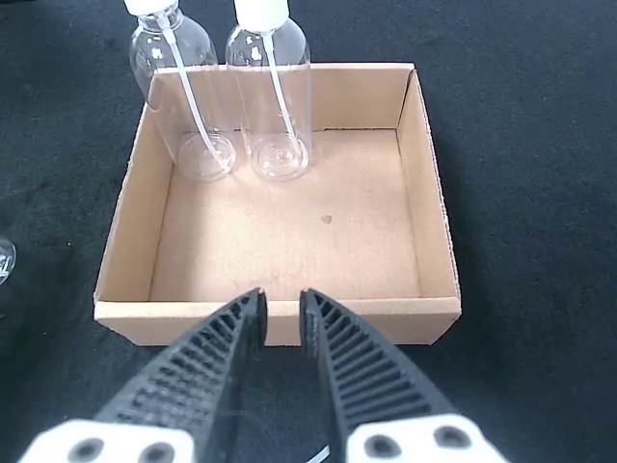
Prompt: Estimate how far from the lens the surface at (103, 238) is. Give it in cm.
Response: 27.0

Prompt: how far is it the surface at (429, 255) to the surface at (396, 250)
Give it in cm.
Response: 2.6

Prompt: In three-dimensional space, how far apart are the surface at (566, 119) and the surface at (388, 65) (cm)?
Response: 14.1

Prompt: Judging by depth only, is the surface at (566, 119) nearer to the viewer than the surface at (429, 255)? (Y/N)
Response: N

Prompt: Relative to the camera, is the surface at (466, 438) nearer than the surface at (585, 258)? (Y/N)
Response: Y

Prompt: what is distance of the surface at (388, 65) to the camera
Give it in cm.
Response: 27.1

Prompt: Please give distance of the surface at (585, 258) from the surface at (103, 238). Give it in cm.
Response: 28.9

